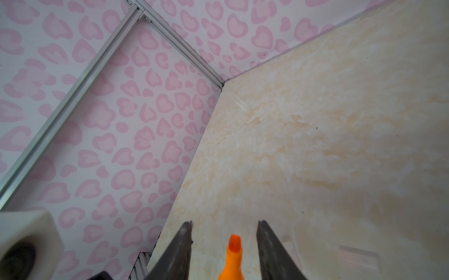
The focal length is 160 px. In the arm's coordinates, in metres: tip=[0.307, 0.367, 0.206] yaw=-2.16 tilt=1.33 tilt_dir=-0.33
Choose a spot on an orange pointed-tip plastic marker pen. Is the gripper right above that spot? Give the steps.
Orange pointed-tip plastic marker pen: pixel (233, 265)
Going straight down, the gripper lands at: (335, 263)
Error right in the image ≈ 0.010 m, after correcting for the viewing angle (in raw pixels, the point is left of the landing spot)
Error up in the image ≈ -0.016 m
Image right, in the arm's axes = (cos(yaw), sin(yaw)) = (cos(-2.16), sin(-2.16)) = (-0.556, -0.831)
Image up, in the arm's axes = (-sin(yaw), cos(yaw)) = (0.831, -0.556)
Move = error right · image right + error up · image up = 0.010 · (-0.556, -0.831) + (-0.016) · (0.831, -0.556) = (-0.019, 0.001) m
New position = tip + move = (0.307, 0.367) + (-0.019, 0.001) = (0.288, 0.368) m
Length of the move = √((-0.019)² + 0.001²) = 0.019 m
Lined up (within 0.02 m)? 0.019 < 0.02, so yes
